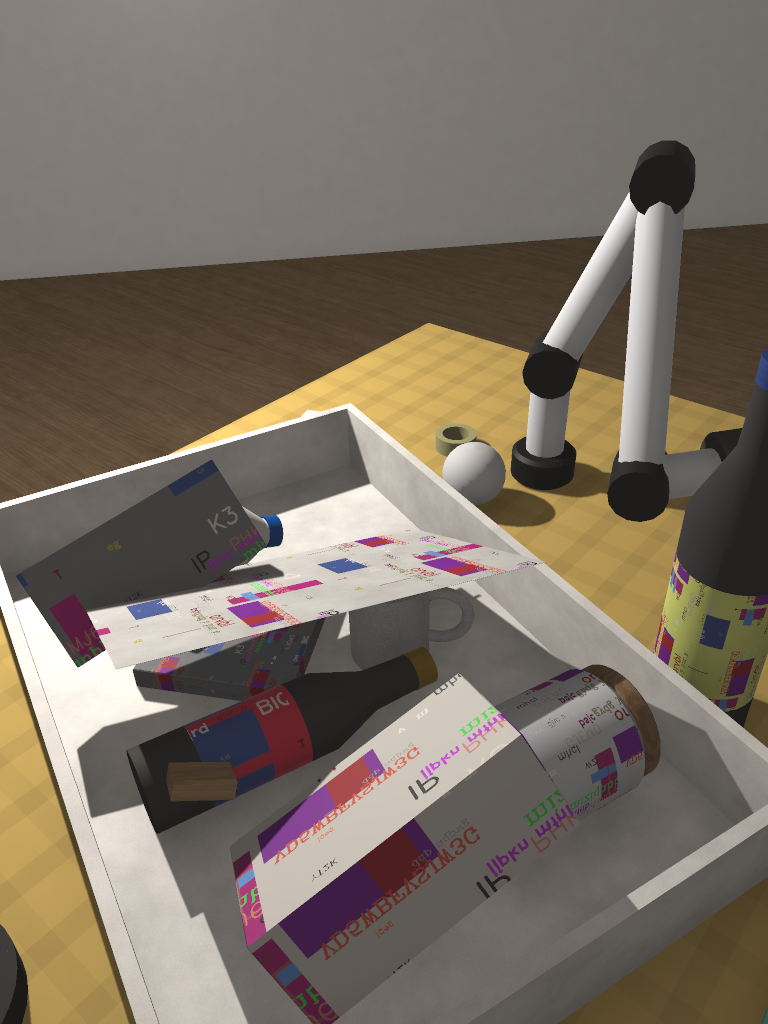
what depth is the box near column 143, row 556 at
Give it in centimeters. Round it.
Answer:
65cm
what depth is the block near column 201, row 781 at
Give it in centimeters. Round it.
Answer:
54cm
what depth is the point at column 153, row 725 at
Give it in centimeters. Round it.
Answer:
67cm
